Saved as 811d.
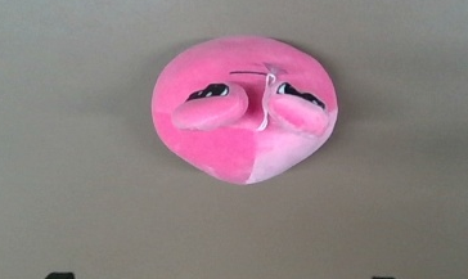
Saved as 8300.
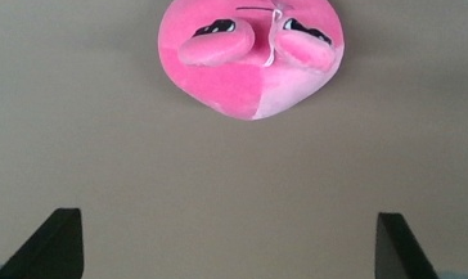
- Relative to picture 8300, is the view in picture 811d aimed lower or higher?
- higher
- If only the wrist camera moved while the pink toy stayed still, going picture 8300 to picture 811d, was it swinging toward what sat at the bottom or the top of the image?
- the top
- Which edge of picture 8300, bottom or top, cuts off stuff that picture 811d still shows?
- top
